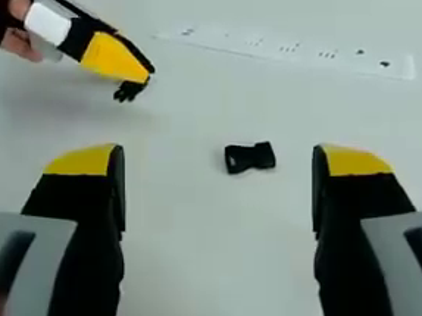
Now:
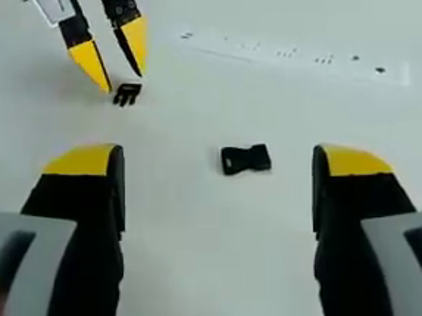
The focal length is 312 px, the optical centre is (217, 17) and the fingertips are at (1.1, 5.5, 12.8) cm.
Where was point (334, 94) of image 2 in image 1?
[337, 90]
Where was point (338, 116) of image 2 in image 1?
[342, 112]
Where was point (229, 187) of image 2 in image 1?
[232, 186]
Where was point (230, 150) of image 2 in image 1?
[233, 148]
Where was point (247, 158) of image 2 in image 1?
[251, 156]
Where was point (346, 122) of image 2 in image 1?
[349, 118]
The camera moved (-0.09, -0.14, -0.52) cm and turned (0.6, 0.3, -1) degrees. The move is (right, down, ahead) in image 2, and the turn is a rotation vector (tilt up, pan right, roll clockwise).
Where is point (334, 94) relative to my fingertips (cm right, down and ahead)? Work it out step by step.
Same point in image 1: (337, 90)
Lens distortion: too large to triangulate
Depth by eye ~ 24.5 cm
Right of the camera ~ 9.9 cm
Down from the camera ~ 6.6 cm
From the fingertips = (right, down, depth) - fingertips = (9.9, 6.6, 24.5) - (1.1, 5.5, 12.8) = (8.8, 1.1, 11.7) cm
Between the fingers? no
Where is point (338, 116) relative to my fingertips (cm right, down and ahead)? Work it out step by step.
Same point in image 1: (342, 112)
Lens distortion: too large to triangulate
Depth by eye ~ 21.4 cm
Right of the camera ~ 9.2 cm
Down from the camera ~ 7.5 cm
From the fingertips = (right, down, depth) - fingertips = (9.2, 7.5, 21.4) - (1.1, 5.5, 12.8) = (8.1, 2.0, 8.6) cm
Between the fingers? no
